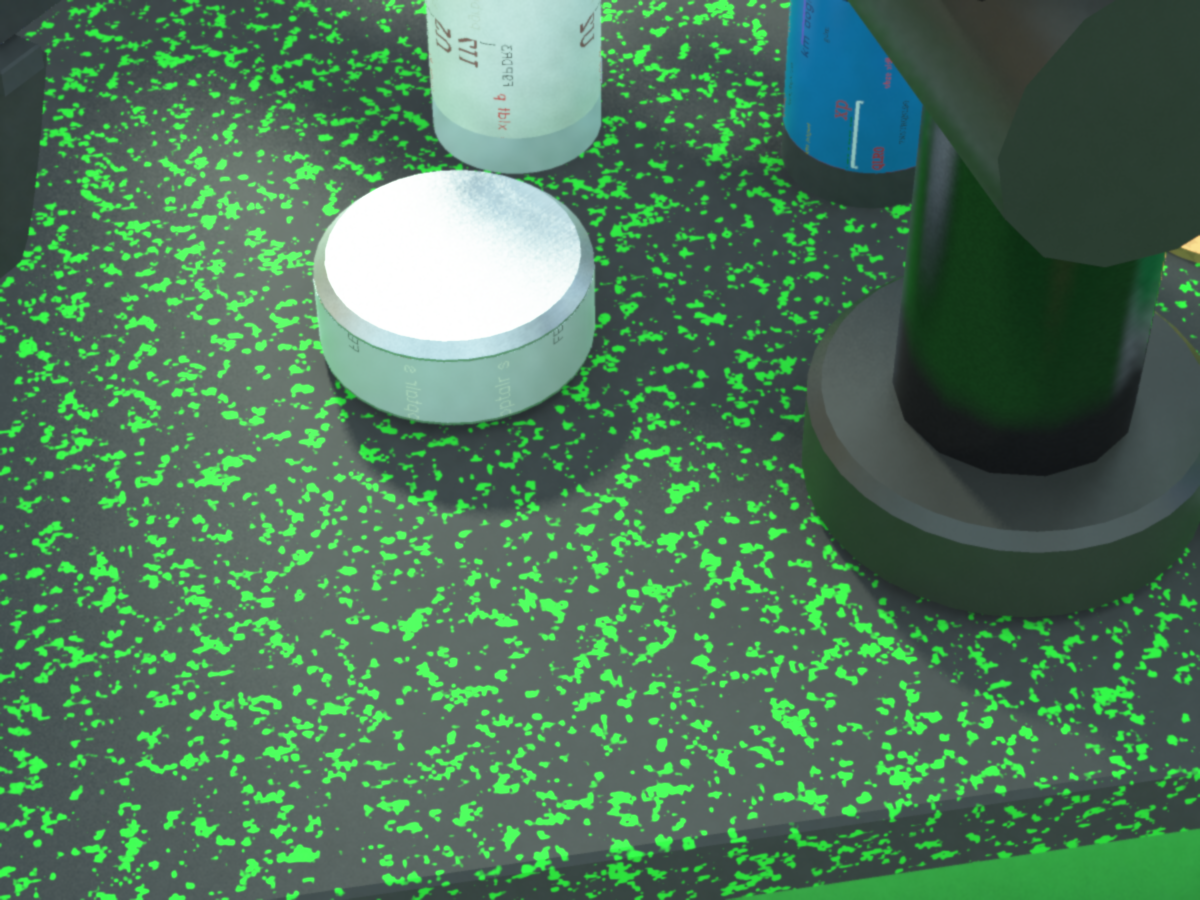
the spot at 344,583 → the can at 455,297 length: 9.4 centimetres
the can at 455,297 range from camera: 76.6 centimetres
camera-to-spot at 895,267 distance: 82.7 centimetres
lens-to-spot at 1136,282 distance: 67.4 centimetres
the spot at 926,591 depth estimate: 72.3 centimetres
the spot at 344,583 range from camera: 73.5 centimetres
